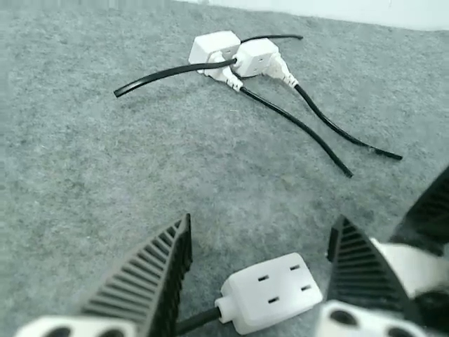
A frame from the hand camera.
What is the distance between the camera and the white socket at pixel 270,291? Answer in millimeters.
About 168 mm.
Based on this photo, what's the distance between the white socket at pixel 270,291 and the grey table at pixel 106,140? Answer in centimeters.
The distance is about 15.1 cm.
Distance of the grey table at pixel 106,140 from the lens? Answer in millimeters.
That's 228 mm.
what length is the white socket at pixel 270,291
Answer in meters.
About 0.056 m.
